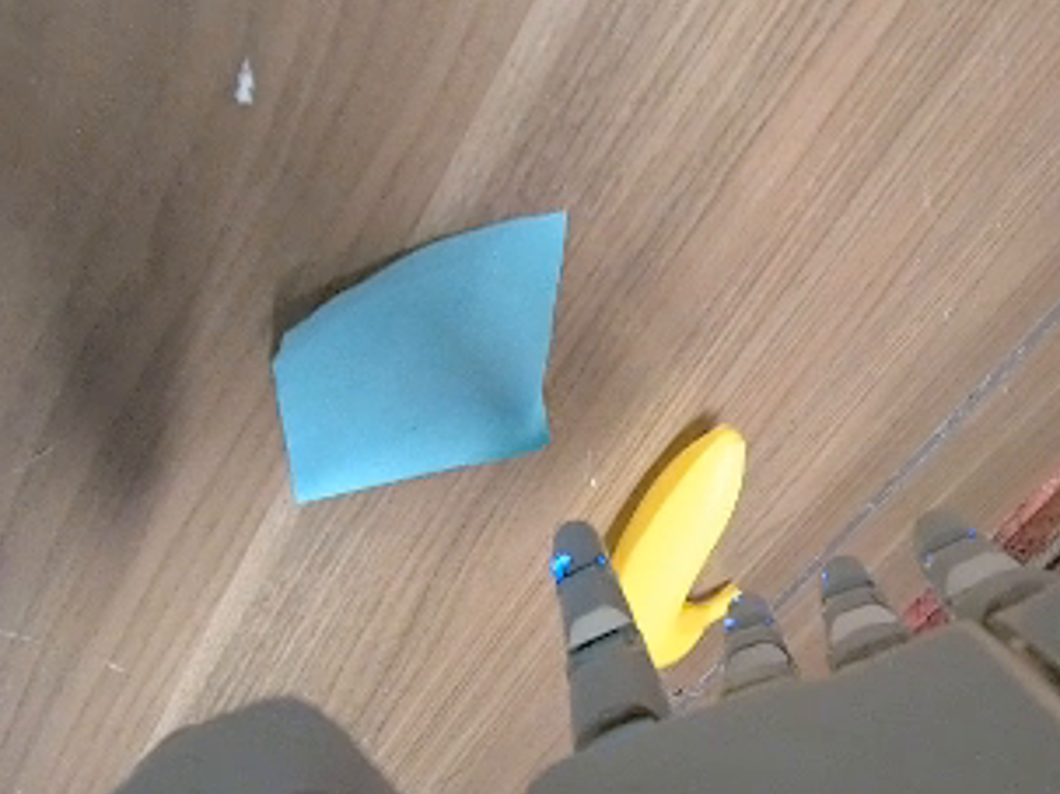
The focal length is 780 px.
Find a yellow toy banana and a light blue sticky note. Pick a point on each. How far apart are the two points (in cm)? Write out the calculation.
Yellow toy banana: pixel (680, 515), depth ≈ 31.5 cm
Light blue sticky note: pixel (411, 365), depth ≈ 20.9 cm
Gap in the image plane ≈ 8.7 cm
Depth gap = 31.5 - 20.9 = 10.6 cm
Total distance = √(gap in the image plane² + depth gap²) = √(8.7² + 10.6²) = 13.7 cm
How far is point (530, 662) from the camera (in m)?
0.39
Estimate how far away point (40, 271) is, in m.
0.15
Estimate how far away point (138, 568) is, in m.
0.21
